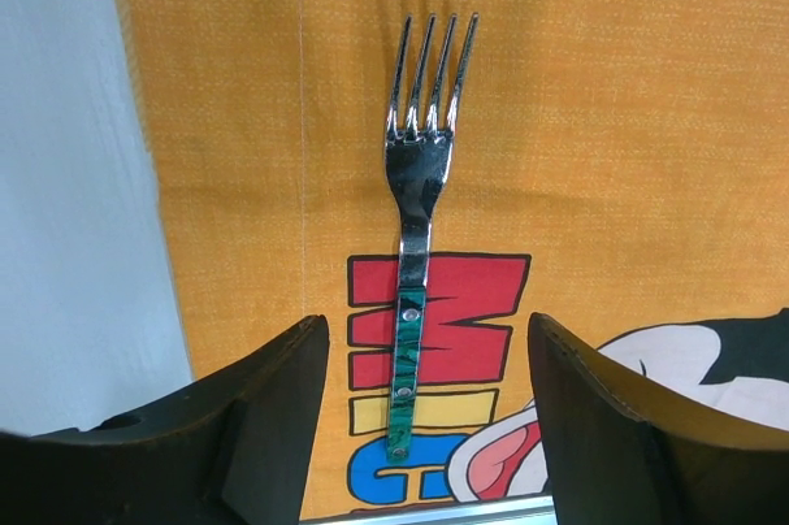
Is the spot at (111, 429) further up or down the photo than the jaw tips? The spot at (111, 429) is further down in the photo.
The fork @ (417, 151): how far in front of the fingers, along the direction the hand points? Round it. Close to 2 inches.
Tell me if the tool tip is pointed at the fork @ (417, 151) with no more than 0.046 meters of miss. yes
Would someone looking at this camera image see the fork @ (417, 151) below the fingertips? No.
